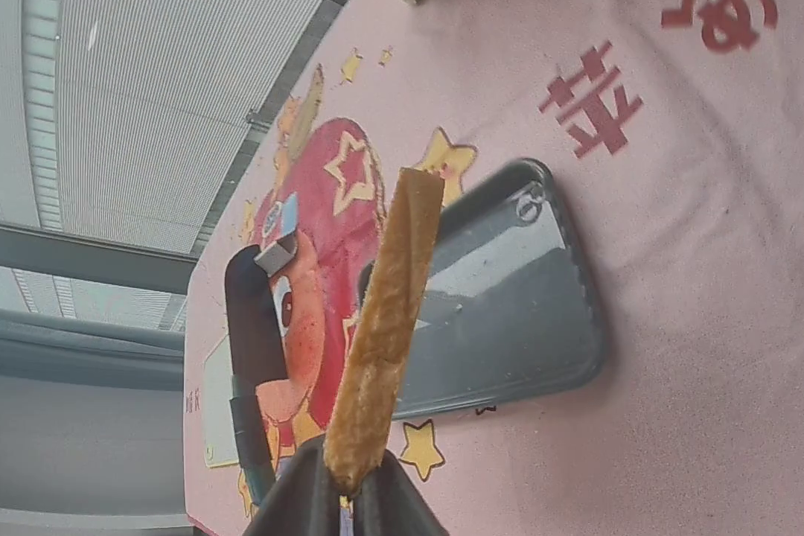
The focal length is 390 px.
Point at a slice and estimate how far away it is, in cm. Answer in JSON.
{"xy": [357, 435], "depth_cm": 7.6}
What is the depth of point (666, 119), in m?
0.126
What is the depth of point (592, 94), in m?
0.157
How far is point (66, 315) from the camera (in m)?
1.976
